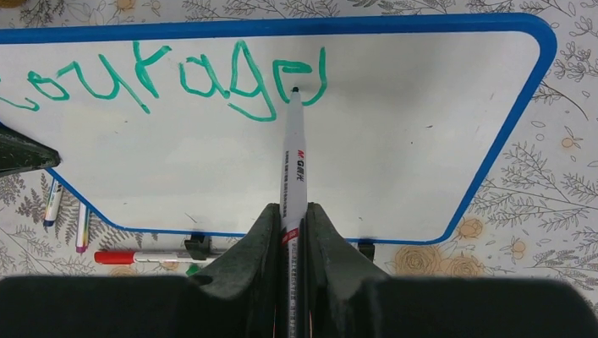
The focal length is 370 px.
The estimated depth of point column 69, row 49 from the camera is 17.0 cm.
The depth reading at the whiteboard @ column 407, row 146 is 20.8 cm.
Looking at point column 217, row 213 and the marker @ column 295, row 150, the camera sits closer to the marker @ column 295, row 150.
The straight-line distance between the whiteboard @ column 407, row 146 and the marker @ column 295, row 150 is 9.1 cm.
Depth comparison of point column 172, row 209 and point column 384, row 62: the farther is point column 172, row 209.
